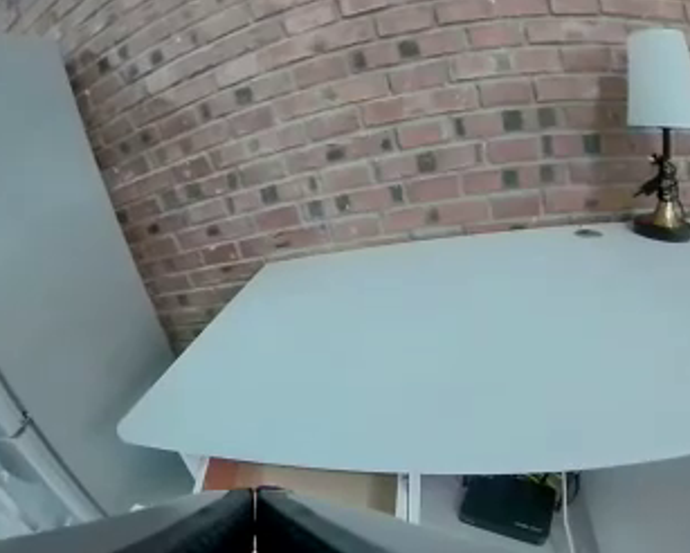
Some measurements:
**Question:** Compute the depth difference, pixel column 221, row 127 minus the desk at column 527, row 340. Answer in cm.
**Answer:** around 33.5 centimetres

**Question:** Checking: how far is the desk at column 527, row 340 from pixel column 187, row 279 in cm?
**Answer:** around 85.4 centimetres

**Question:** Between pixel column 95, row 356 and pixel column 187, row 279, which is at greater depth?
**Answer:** pixel column 187, row 279

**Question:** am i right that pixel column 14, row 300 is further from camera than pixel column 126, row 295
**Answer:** no

